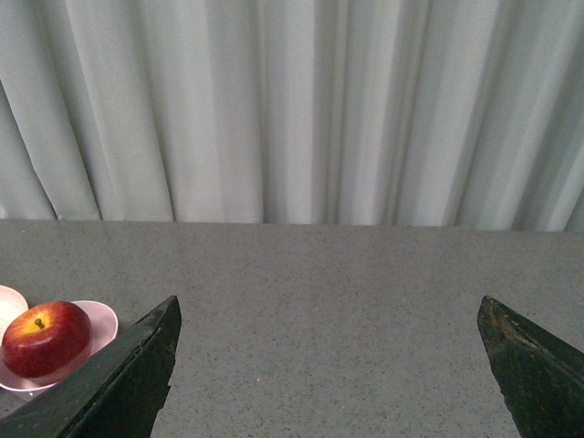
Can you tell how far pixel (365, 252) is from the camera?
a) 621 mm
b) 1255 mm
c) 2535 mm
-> a
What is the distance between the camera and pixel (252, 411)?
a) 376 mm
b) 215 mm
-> a
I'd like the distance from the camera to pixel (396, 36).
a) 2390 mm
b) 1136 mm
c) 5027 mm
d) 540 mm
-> d
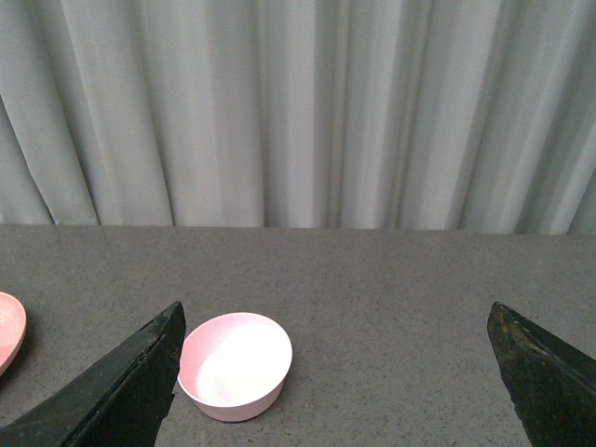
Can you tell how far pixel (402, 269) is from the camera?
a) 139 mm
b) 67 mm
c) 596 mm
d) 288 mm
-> c
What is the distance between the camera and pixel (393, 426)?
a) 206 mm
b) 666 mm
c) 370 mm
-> c
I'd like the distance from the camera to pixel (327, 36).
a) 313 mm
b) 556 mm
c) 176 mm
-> b
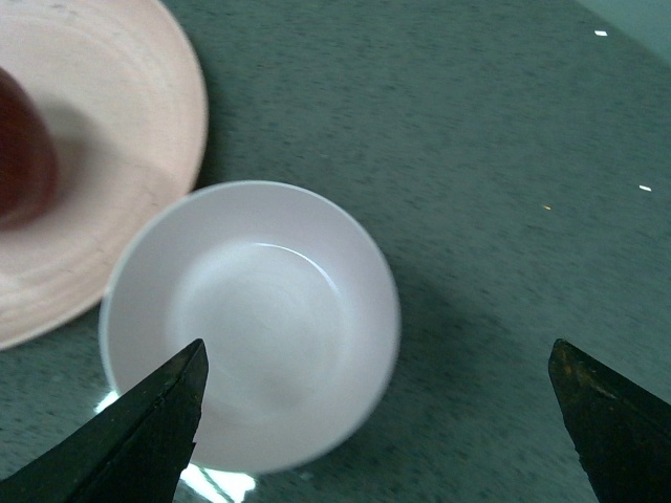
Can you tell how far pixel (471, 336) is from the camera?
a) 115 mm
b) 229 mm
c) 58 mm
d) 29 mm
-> b
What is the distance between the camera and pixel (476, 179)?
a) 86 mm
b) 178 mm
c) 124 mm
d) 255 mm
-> d
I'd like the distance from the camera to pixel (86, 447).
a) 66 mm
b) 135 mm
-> a
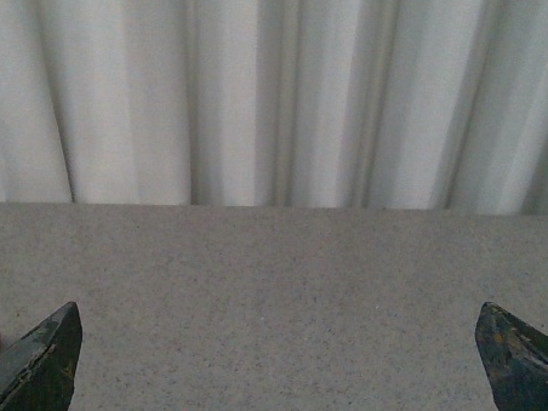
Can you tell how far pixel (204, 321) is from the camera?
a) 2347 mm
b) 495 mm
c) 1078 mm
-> b
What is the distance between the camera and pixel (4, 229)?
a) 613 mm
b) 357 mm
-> a
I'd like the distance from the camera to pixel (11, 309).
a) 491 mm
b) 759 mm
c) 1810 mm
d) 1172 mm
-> a
